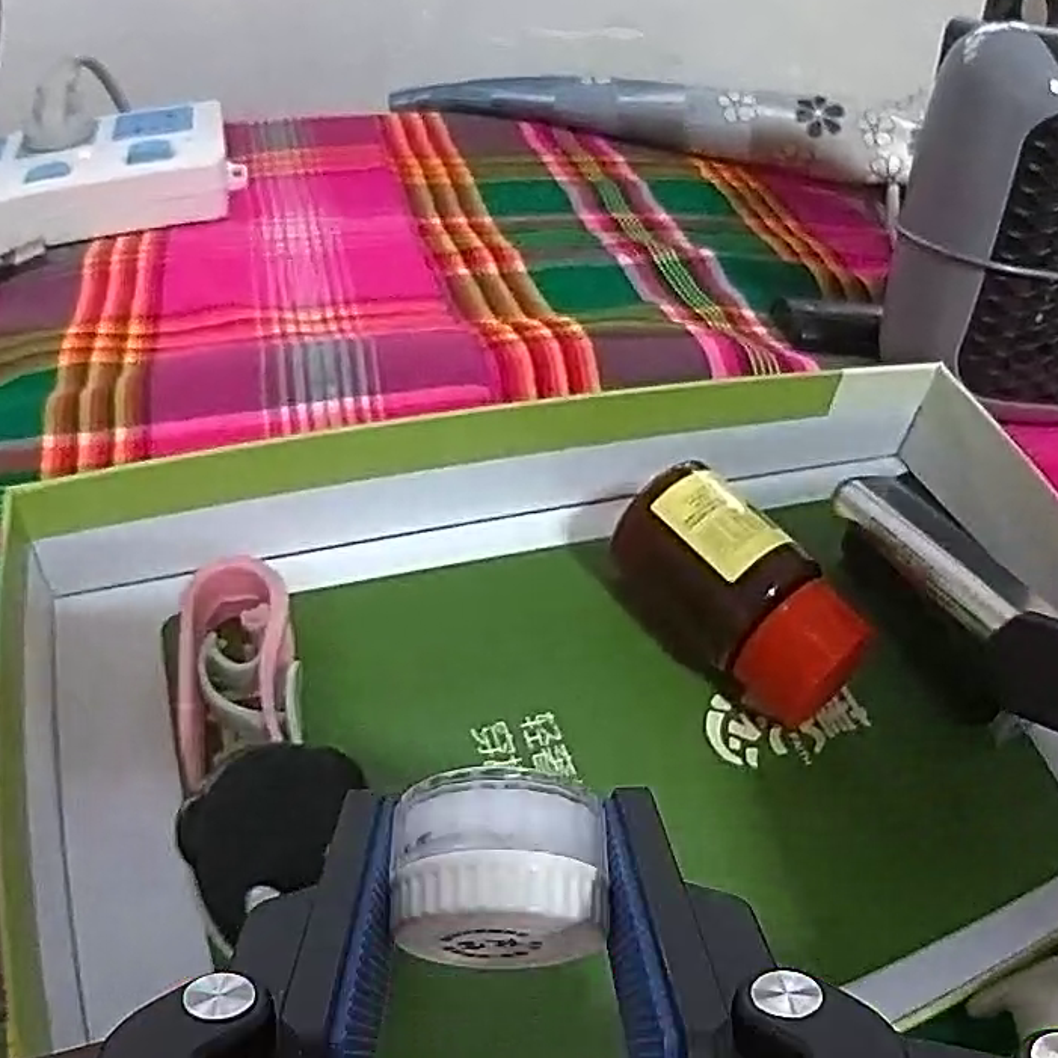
the red cap depth estimate - 17.4 cm
gripper opening for the red cap - 2.9 cm
